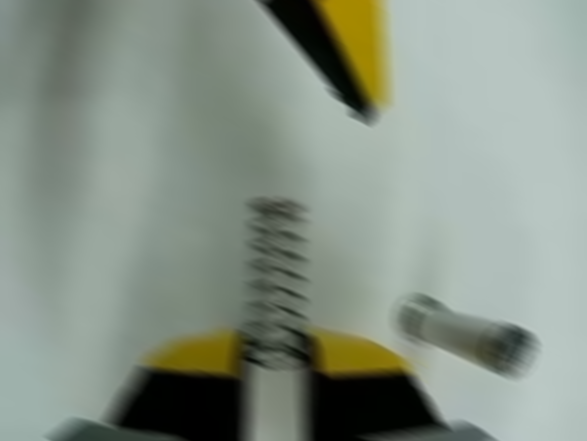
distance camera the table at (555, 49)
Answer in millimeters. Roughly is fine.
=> 148 mm
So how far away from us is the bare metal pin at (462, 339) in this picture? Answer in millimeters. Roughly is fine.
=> 89 mm
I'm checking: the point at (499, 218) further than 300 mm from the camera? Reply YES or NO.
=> NO
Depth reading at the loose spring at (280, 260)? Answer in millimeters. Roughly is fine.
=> 129 mm
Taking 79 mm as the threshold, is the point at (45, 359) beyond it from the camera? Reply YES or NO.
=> YES
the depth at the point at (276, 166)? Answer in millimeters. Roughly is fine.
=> 133 mm
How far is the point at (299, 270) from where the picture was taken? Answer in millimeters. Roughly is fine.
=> 130 mm
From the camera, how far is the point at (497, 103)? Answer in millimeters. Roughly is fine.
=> 142 mm
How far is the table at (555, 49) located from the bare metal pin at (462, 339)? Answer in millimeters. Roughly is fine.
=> 143 mm
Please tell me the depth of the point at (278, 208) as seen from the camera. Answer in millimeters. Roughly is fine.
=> 130 mm
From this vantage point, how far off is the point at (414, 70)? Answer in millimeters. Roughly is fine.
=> 141 mm
